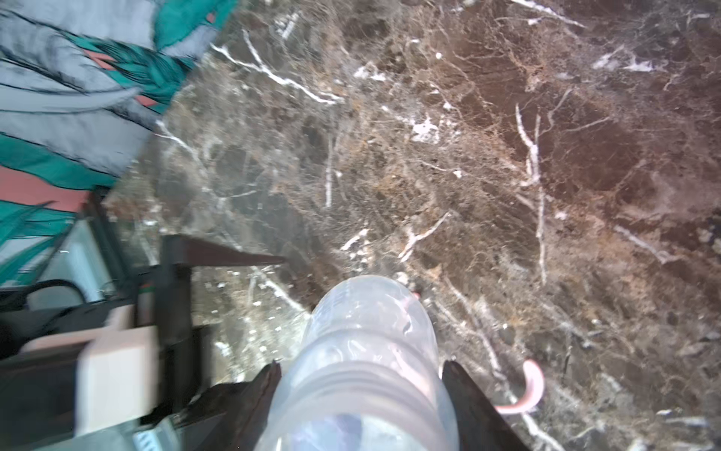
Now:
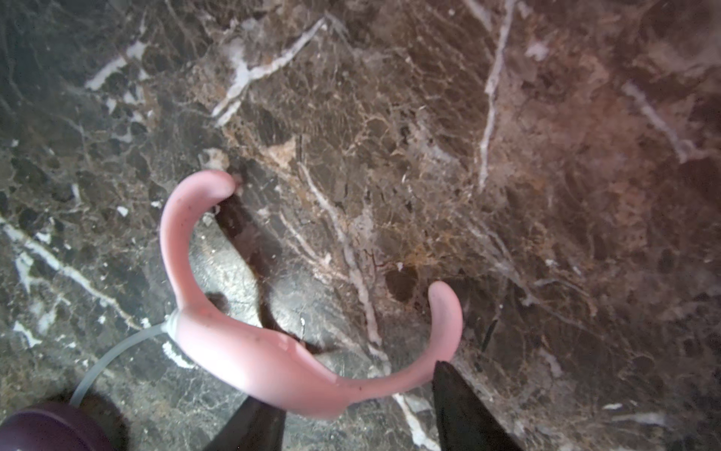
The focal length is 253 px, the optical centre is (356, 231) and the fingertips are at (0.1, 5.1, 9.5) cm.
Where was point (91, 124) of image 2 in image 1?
[343, 264]
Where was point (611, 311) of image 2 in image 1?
[644, 349]
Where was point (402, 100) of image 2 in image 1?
[493, 243]
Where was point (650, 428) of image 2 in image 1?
out of view
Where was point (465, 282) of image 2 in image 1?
[545, 334]
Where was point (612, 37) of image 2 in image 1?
[601, 205]
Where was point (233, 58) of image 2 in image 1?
[407, 232]
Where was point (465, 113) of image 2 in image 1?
[528, 247]
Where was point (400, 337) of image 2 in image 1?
[511, 366]
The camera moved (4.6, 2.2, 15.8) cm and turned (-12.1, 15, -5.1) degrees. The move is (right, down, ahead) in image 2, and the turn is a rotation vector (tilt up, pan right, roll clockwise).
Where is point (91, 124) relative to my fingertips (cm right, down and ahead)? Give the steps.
Match in image 1: (343, 264)
Lens distortion: small
Without the rotation = (343, 264) rotated by (12.1, -15, 5.1) degrees = (274, 206)
Parallax in x = 274 - 91 = 183 px
Pixels from centre = 274 - 356 = -82 px
Depth = (focal length × move right - pixels from centre × move ahead) / parallax = (253 × 4.6 - (-82) × 15.8) / 183 = (1163.8 - (-1295.6)) / 183 = 2459.4 / 183 = 13.4 cm
Right of the camera ≈ -14.1 cm
Down from the camera ≈ -5.3 cm
Offset = (right, down, depth) - fingertips = (-14.1, -5.3, 13.4) - (0.1, 5.1, 9.5) = (-14.2, -10.4, 3.9) cm
Between the fingers? no
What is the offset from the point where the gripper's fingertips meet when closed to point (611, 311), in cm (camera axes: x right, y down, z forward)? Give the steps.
Match in image 1: (644, 349)
Lens distortion: small
Without the rotation = (644, 349) rotated by (12.1, -15, 5.1) degrees = (506, 288)
Parallax in x = 506 - 611 = -105 px
Pixels from centre = 506 - 356 = 150 px
Depth = (focal length × move right - pixels from centre × move ahead) / parallax = (253 × 4.6 - 150 × 15.8) / (-105) = (1163.8 - 2370) / (-105) = -1206.2 / (-105) = 11.5 cm
Right of the camera ≈ 11.6 cm
Down from the camera ≈ 3.3 cm
Offset = (right, down, depth) - fingertips = (11.6, 3.3, 11.5) - (0.1, 5.1, 9.5) = (11.5, -1.8, 2.0) cm
Between the fingers? no
